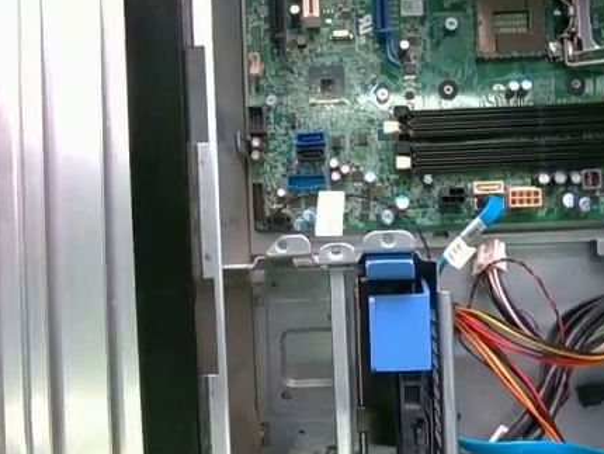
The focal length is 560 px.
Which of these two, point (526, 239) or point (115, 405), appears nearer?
point (526, 239)

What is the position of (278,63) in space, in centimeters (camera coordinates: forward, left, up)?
(34.8, 1.3, 9.8)

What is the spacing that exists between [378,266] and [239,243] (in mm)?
147

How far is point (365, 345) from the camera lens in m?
0.193

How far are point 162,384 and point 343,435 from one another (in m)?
0.064

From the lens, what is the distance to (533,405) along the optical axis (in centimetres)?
25.7

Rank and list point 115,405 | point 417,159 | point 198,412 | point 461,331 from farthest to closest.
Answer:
1. point 115,405
2. point 417,159
3. point 461,331
4. point 198,412

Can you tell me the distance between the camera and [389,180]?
33.3cm

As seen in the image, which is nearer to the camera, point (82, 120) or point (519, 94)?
point (519, 94)

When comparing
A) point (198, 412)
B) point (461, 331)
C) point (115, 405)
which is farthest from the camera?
point (115, 405)

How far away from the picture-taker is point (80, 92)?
384mm

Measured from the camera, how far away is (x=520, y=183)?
321mm

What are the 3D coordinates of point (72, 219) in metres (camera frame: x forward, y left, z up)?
(0.379, 0.149, 0.004)

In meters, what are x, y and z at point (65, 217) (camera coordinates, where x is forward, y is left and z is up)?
(0.379, 0.154, 0.006)

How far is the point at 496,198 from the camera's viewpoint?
28.4 centimetres

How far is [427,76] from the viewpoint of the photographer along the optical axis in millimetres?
336

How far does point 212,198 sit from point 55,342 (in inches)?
9.53

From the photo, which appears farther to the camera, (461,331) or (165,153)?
(461,331)

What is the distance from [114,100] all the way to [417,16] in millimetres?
201

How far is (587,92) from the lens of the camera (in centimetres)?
32.2

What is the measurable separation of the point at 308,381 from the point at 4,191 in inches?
9.28

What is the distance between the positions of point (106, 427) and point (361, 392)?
0.781 ft

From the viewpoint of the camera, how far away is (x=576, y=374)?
1.063 feet
